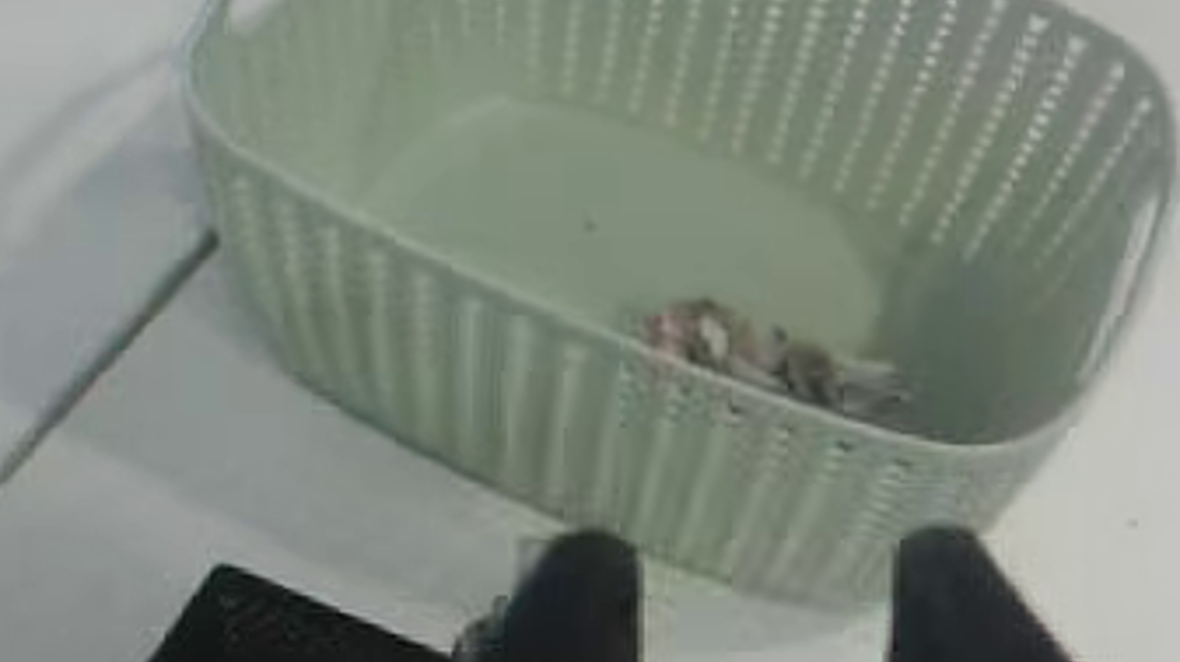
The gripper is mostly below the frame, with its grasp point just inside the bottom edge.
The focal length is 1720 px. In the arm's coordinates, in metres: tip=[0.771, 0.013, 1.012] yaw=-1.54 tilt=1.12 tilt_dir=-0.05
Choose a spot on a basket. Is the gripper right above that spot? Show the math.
Basket: pixel (667, 208)
Going straight down, the gripper lands: below the image
Offset right in the image ~ 0.021 m
Offset up in the image ~ 0.270 m
Image right, in the arm's axes = (cos(yaw), sin(yaw)) = (cos(-1.54), sin(-1.54)) = (0.031, -1.000)
Image up, in the arm's axes = (-sin(yaw), cos(yaw)) = (1.000, 0.031)
Move = offset right * image right + offset up * image up = 0.021 * (0.031, -1.000) + 0.270 * (1.000, 0.031) = (0.271, -0.013) m
New position = tip + move = (0.771, 0.013) + (0.271, -0.013) = (1.042, 0.000) m
Length of the move = sqrt(0.271**2 + (-0.013)**2) = 0.271 m
Lined up (within 0.02 m)? 0.271 >= 0.02, so no
